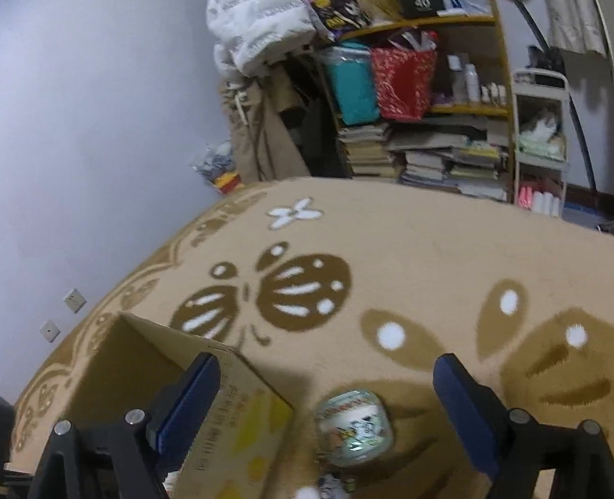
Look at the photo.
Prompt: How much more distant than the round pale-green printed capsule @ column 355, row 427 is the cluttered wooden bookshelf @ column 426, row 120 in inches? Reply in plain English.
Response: The offset in depth of the cluttered wooden bookshelf @ column 426, row 120 relative to the round pale-green printed capsule @ column 355, row 427 is 28.4 inches.

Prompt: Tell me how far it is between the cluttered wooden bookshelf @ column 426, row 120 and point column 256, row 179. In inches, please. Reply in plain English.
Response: Going straight from the cluttered wooden bookshelf @ column 426, row 120 to point column 256, row 179 covers 29.2 inches.

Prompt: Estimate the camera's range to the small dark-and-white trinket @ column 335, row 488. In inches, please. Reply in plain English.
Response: The distance between the camera and the small dark-and-white trinket @ column 335, row 488 comes out to 6.1 inches.

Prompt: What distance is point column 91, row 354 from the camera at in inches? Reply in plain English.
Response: Point column 91, row 354 is at a depth of 14.3 inches.

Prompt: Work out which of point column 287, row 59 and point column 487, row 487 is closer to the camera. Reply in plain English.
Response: Between point column 487, row 487 and point column 287, row 59, the nearer to the camera turns out to be point column 487, row 487.

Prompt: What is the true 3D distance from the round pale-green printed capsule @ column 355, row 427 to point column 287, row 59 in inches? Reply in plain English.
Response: The distance separating the round pale-green printed capsule @ column 355, row 427 and point column 287, row 59 is roughly 48.6 inches.

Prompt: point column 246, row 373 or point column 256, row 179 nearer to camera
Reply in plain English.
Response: The nearer to the camera, of point column 246, row 373 and point column 256, row 179, is point column 246, row 373.

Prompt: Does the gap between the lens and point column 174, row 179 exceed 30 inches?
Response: yes

